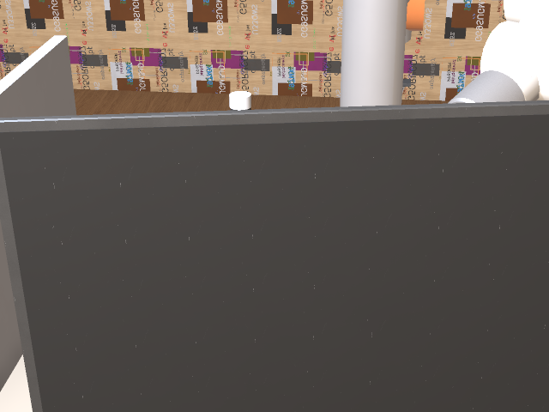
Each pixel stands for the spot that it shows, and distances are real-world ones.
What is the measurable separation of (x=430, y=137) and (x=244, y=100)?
529 millimetres

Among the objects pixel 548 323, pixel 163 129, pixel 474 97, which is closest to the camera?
pixel 163 129

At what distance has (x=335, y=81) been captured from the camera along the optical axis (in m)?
3.894

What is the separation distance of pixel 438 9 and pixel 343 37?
8.795ft

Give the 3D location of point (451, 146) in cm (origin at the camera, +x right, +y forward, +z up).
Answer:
(13.9, 68.6, 4.7)

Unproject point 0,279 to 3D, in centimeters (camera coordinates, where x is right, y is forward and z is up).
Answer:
(-34.0, 108.5, -9.1)

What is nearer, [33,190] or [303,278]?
[33,190]

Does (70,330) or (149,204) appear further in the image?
(70,330)

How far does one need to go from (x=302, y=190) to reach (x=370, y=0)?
488mm

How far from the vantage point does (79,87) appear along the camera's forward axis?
4.063 meters

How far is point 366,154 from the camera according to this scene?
0.684 m

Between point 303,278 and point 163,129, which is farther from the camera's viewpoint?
point 303,278

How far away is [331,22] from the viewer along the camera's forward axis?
378.0cm

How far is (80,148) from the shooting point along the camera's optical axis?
0.667m

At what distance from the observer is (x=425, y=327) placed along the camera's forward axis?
761 millimetres

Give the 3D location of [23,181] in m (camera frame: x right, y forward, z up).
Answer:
(-0.194, 0.676, 0.019)

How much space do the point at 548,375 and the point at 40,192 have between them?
47.4cm

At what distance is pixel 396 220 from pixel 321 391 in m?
0.181

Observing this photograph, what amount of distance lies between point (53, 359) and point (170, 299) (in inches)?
4.62

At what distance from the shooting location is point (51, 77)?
48.75 inches

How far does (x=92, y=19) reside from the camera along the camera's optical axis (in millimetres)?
3909

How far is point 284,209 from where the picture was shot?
2.300ft

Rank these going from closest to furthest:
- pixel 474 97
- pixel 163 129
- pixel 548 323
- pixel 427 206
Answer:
pixel 163 129 → pixel 427 206 → pixel 548 323 → pixel 474 97
